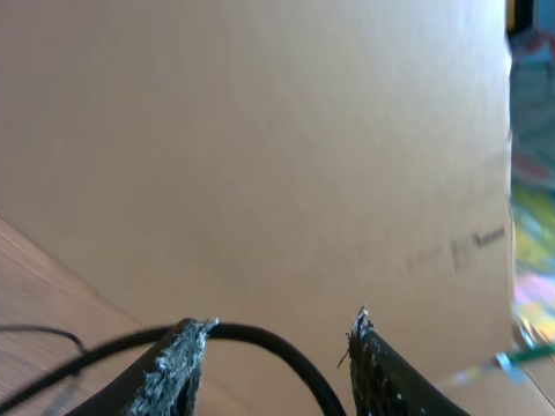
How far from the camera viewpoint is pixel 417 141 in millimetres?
620

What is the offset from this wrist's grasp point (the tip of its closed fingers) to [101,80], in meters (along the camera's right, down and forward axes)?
(-0.208, -0.184, 0.347)

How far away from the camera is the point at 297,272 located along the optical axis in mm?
728

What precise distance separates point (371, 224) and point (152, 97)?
0.44 meters

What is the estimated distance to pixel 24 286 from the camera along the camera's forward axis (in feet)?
1.59

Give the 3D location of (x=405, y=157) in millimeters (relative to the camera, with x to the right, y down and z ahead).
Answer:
(216, -85, 632)

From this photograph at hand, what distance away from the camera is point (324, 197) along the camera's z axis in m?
0.64

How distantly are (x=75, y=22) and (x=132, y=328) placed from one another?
19.06 inches

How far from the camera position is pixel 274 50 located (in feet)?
1.56

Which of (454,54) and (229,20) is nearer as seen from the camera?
(229,20)

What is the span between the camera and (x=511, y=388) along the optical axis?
1.14m

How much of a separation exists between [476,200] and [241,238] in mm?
478

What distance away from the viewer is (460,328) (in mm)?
1030

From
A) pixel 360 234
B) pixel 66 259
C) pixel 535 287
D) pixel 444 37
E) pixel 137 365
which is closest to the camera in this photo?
pixel 137 365

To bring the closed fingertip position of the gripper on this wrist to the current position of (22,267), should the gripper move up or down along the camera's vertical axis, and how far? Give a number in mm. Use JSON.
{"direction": "down", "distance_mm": 44}

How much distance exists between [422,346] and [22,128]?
1.03 meters

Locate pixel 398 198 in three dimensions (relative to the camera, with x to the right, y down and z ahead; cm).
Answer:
(22.1, -1.8, 68.2)

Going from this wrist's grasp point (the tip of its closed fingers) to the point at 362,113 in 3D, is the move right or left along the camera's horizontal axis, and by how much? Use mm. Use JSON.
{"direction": "right", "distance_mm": 127}

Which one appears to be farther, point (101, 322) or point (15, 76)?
point (101, 322)

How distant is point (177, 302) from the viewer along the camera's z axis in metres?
0.68

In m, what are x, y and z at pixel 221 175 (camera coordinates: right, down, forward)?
(-0.083, -0.049, 0.558)

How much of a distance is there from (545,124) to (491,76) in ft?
5.18

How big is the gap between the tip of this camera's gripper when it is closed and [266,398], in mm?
995

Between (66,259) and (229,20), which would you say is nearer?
(229,20)

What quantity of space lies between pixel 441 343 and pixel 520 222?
1.37 meters

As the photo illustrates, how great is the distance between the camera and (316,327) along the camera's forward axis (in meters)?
0.85

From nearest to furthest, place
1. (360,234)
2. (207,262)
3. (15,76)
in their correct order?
(15,76)
(207,262)
(360,234)
